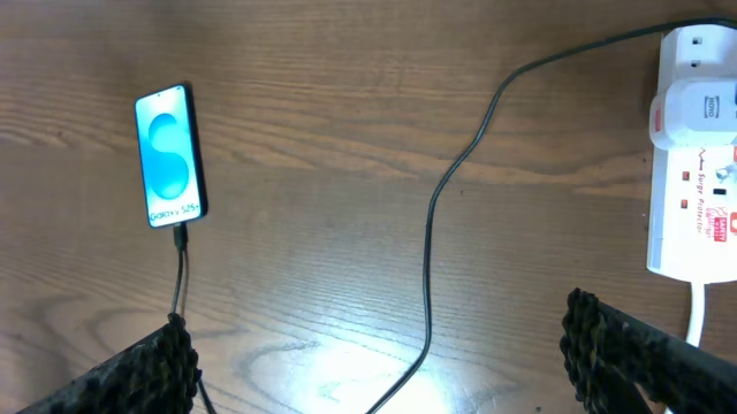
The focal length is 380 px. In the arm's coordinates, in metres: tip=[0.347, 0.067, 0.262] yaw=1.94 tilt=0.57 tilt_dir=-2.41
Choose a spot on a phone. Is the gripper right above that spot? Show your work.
Phone: pixel (173, 173)
Going straight down, the gripper lands at: (429, 270)
Offset right in the image ≈ -0.285 m
Offset up in the image ≈ 0.105 m
Image right, in the arm's axes = (cos(yaw), sin(yaw)) = (cos(1.94), sin(1.94)) = (-0.361, 0.933)
Image up, in the arm's axes = (-sin(yaw), cos(yaw)) = (-0.933, -0.361)
Move = offset right × image right + offset up × image up = -0.285 × (-0.361, 0.933) + 0.105 × (-0.933, -0.361) = (0.005, -0.304) m
Target = tip + move = (0.347, 0.067) + (0.005, -0.304) = (0.352, -0.237) m
Distance to move = √(0.005² + (-0.304)²) = 0.304 m
Lined up (within 0.02 m)? 0.304 ≥ 0.02, so no
